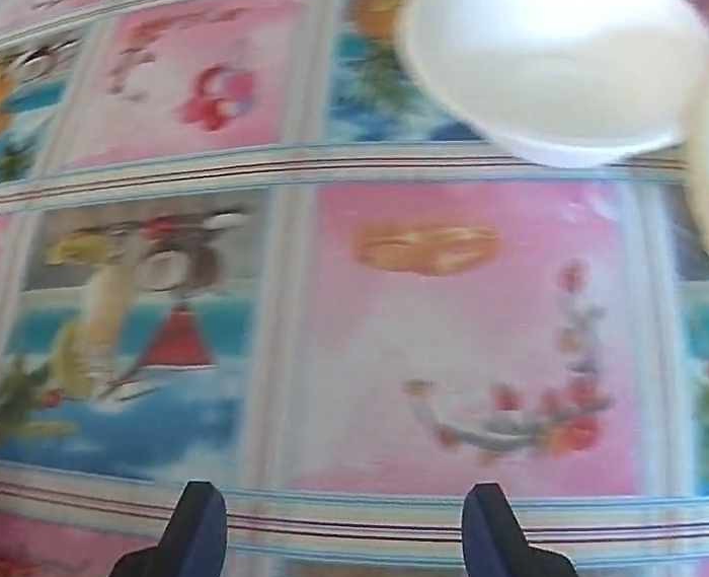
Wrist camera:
> Tell me how far into the scene the white bowl at pixel [553, 56] sits, measured from the camera. I need it in centimetres. Roughly is fine.
About 27 cm.
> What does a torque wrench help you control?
How tightly a fastener is turned
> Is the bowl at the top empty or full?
It looks empty
> From where this photo was taken, how far away is the point at [40, 530], in centimetres? Roughly is fine.
About 21 cm.
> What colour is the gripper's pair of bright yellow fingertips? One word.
Black
> Let me know the depth of the point at [504, 162]. I need it in centimetres. Roughly is fine.
About 25 cm.
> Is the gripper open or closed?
The gripper is open.
> Is the point at [579, 242] nearer than 40 cm to the camera or not?
Yes.
